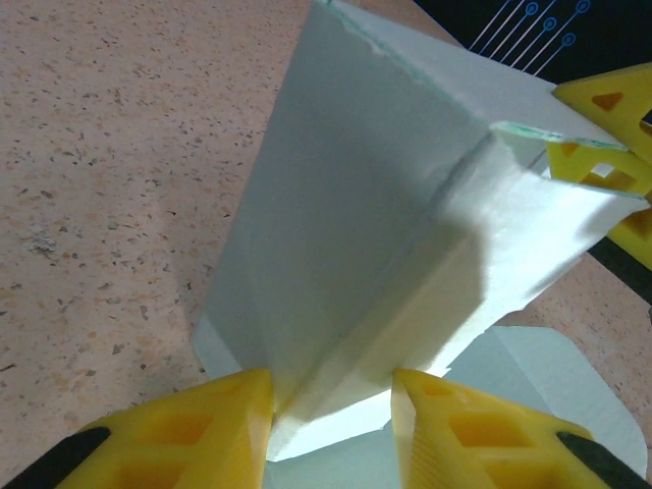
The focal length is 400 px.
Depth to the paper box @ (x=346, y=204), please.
2.6 inches.
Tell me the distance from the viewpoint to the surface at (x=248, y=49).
10.2 inches.
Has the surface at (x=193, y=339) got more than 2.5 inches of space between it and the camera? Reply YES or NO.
YES.
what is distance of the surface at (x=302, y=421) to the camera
3.6 inches.
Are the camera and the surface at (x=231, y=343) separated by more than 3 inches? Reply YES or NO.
YES.
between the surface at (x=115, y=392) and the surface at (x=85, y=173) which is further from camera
The surface at (x=85, y=173).
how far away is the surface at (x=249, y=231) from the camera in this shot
3.5 inches.
